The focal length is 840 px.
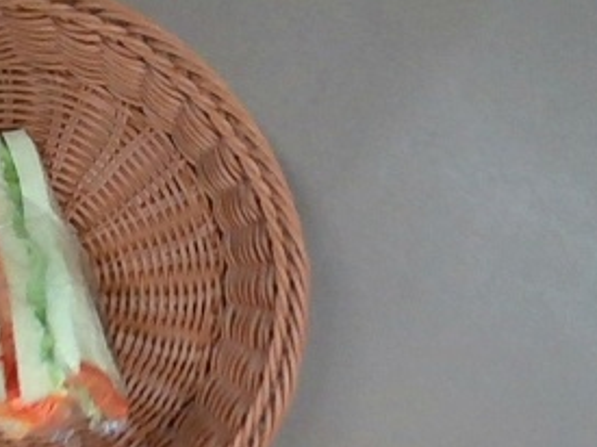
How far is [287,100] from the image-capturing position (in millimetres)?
431

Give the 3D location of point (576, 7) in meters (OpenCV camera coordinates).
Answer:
(0.128, -0.100, 0.442)

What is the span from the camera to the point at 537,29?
1.447ft

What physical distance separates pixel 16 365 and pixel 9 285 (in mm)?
38

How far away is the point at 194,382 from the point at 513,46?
0.227m

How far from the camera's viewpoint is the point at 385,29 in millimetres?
433

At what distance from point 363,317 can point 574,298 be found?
107 millimetres

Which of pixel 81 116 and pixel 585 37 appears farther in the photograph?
pixel 585 37

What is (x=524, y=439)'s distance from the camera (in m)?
0.468

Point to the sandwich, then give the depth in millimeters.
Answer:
(27, 285), 368 millimeters

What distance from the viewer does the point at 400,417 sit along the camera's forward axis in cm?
45.9

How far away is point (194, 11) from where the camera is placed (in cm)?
42.0

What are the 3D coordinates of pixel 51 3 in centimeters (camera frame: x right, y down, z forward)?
(-11.0, -9.8, 37.4)

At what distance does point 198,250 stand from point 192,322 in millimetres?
37

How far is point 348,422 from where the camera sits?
0.456m

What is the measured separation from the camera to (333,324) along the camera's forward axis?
448mm

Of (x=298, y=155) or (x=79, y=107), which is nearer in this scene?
(x=79, y=107)

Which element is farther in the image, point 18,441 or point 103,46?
point 18,441
